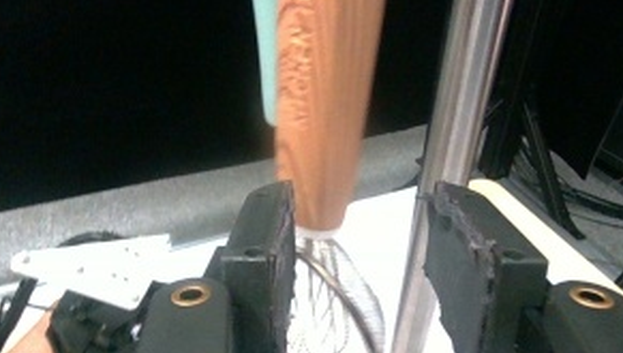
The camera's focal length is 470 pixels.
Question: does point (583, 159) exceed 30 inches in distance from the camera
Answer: yes

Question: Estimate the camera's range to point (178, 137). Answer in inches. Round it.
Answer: about 50 inches

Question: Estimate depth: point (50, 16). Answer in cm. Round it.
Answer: about 98 centimeters

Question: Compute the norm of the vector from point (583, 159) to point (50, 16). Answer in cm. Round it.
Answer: about 146 centimeters

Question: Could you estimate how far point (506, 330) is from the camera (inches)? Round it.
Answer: about 3 inches

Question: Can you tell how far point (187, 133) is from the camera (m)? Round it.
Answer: about 1.28 meters

